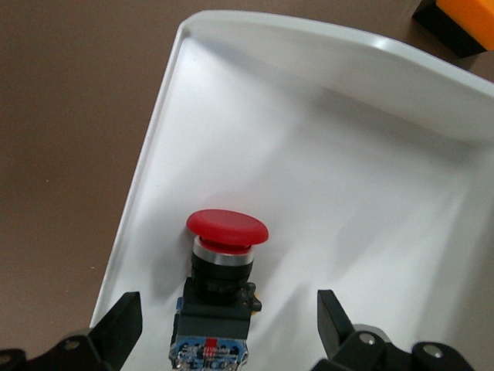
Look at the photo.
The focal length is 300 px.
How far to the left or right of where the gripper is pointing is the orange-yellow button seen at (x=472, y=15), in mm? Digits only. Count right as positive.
215
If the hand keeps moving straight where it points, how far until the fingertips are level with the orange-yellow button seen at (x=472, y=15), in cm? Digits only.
13
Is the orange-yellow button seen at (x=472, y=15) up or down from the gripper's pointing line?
up
